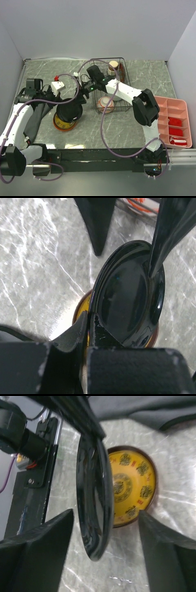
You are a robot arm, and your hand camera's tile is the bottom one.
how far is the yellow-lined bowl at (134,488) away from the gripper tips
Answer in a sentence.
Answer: Measured from the fingertips, the yellow-lined bowl at (134,488) is 13.7 cm away.
